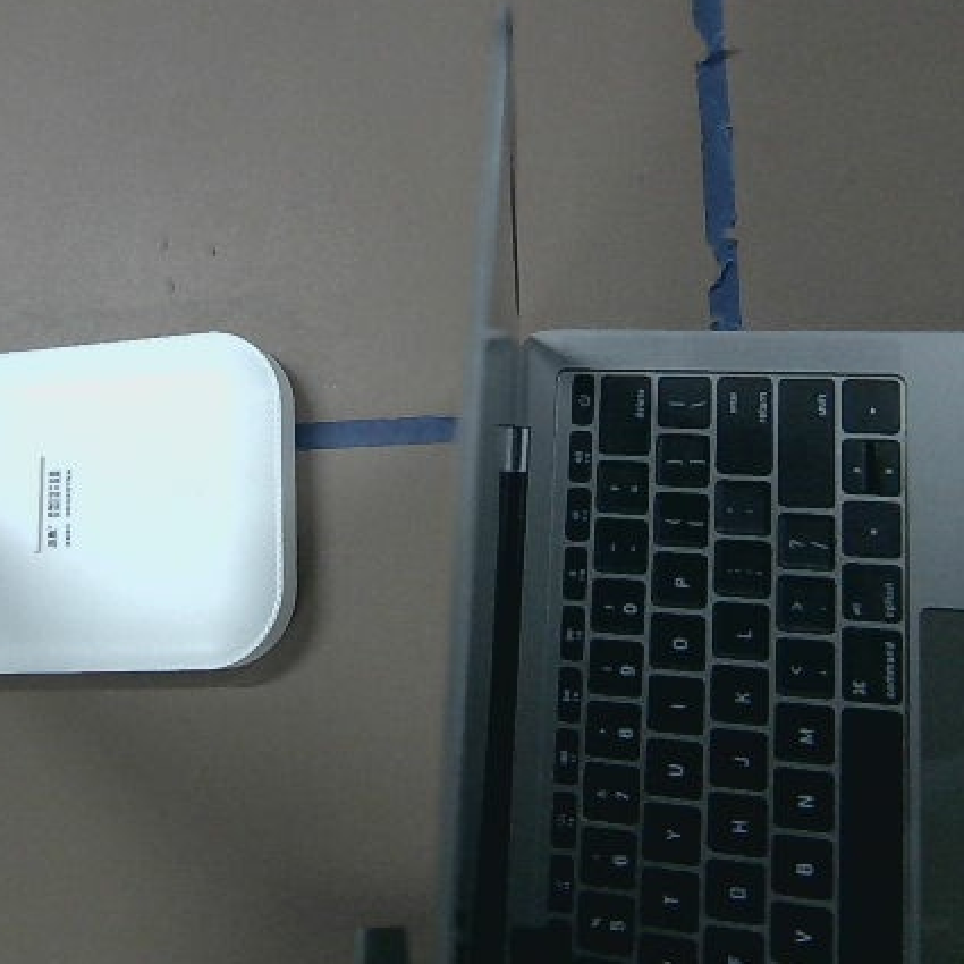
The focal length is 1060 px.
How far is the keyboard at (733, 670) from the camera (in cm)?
31.5
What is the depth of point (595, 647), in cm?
33.9
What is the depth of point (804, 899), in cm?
31.1
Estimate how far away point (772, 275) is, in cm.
35.0
